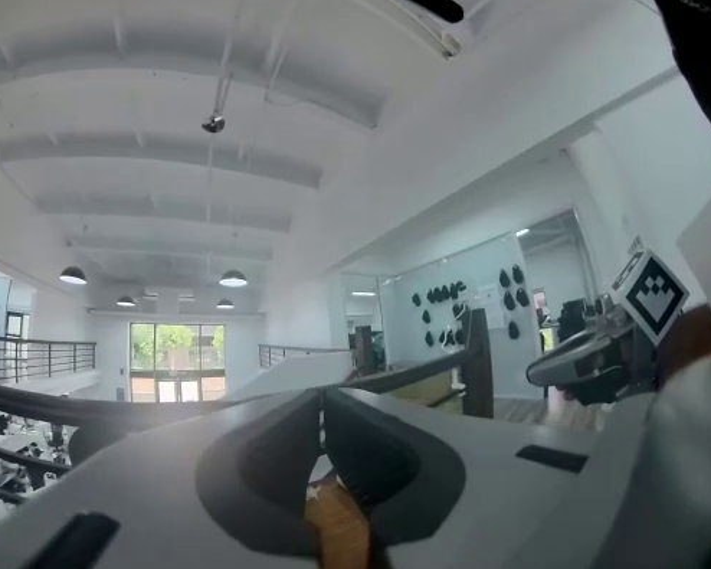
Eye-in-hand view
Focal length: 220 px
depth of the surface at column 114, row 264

3.5 m

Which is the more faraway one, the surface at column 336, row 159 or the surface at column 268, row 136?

the surface at column 336, row 159

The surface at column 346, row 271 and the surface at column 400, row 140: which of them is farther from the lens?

the surface at column 346, row 271

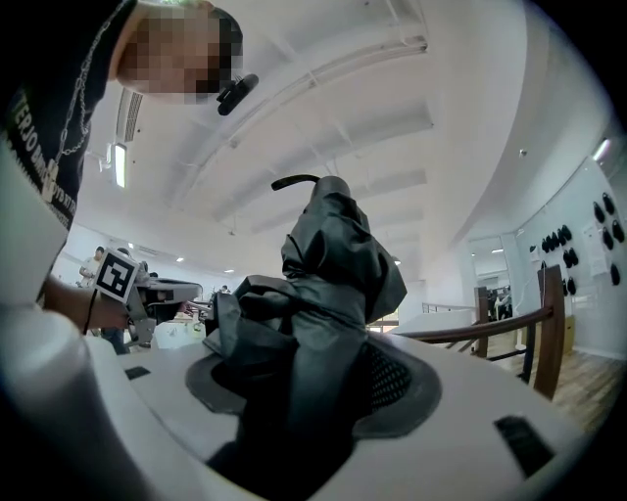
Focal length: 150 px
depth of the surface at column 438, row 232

2.9 m

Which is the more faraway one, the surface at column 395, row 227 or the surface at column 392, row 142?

the surface at column 395, row 227

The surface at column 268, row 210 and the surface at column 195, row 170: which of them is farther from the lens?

the surface at column 268, row 210

